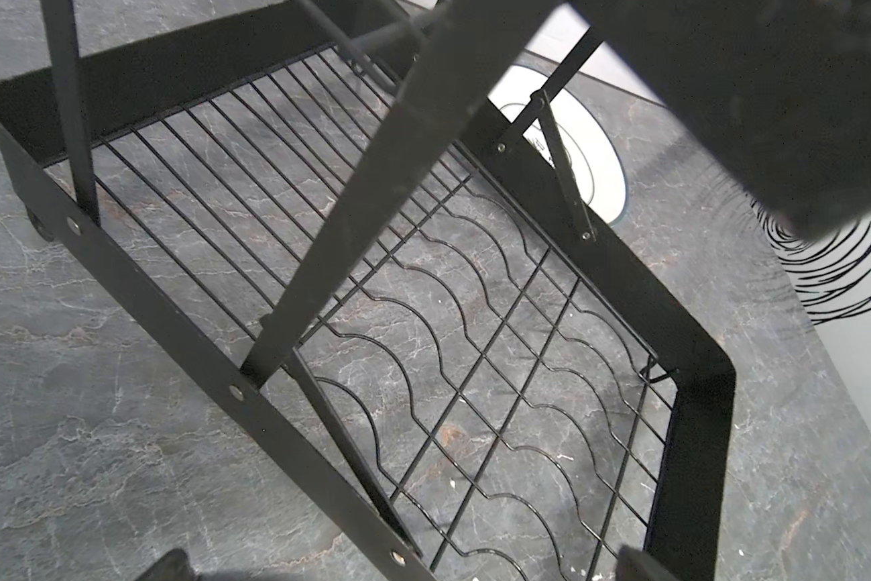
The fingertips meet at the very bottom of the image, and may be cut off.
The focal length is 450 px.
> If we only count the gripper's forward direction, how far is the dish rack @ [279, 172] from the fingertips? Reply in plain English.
The dish rack is 25.9 centimeters ahead.
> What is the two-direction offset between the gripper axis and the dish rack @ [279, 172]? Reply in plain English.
The gripper should go 8.9 centimeters left and 2.6 centimeters up.
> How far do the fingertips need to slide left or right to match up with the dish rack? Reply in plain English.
I'd say 8.9 centimeters left.
